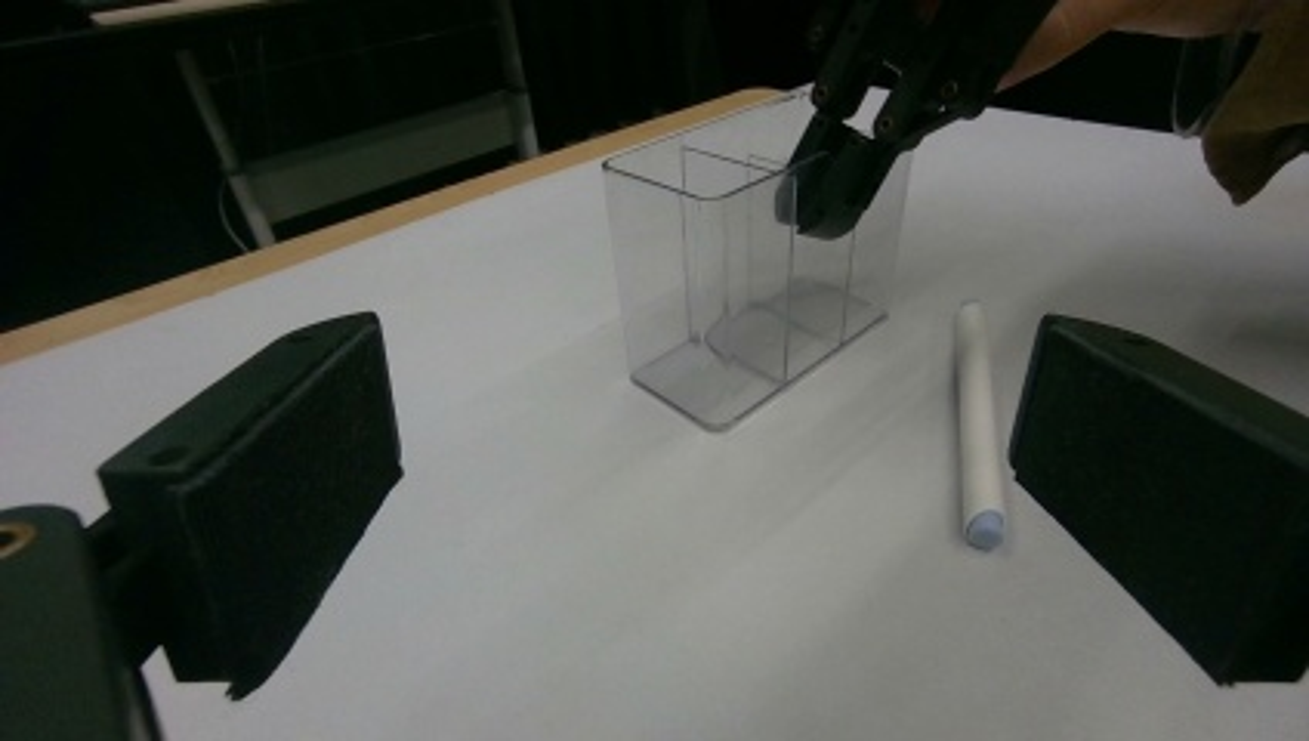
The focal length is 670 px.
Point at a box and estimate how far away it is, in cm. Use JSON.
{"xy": [748, 297], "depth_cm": 25.2}
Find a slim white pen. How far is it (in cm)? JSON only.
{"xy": [980, 446], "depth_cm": 24.5}
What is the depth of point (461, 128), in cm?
189.5
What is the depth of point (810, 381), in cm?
30.5
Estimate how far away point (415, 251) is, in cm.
45.2
